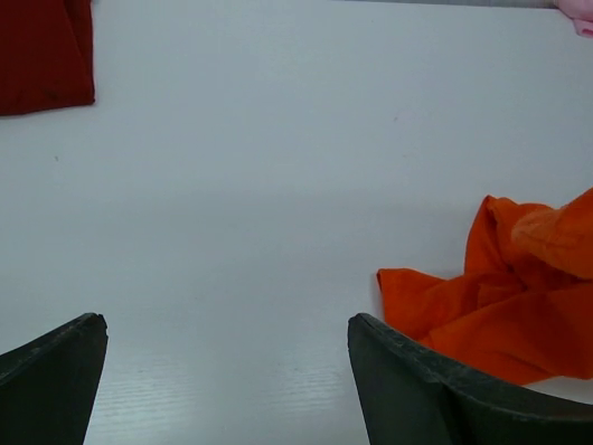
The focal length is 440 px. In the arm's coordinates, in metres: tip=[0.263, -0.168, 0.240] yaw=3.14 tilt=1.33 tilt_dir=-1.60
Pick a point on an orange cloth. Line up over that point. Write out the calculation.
Orange cloth: pixel (518, 318)
Spot straight below the gripper: (206, 414)
Error right in the picture ~ 0.248 m
Error up in the picture ~ 0.068 m
Picture right, in the arm's axes = (cos(yaw), sin(yaw)) = (cos(3.14), sin(3.14)) = (-1.000, 0.002)
Picture up, in the arm's axes = (-sin(yaw), cos(yaw)) = (-0.002, -1.000)
Move = error right * picture right + error up * picture up = 0.248 * (-1.000, 0.002) + 0.068 * (-0.002, -1.000) = (-0.248, -0.068) m
New position = tip + move = (0.263, -0.168) + (-0.248, -0.068) = (0.015, -0.236) m
Distance to move = sqrt((-0.248)**2 + (-0.068)**2) = 0.257 m
Lined up to begin with (within 0.02 m)? 0.257 >= 0.02, so no
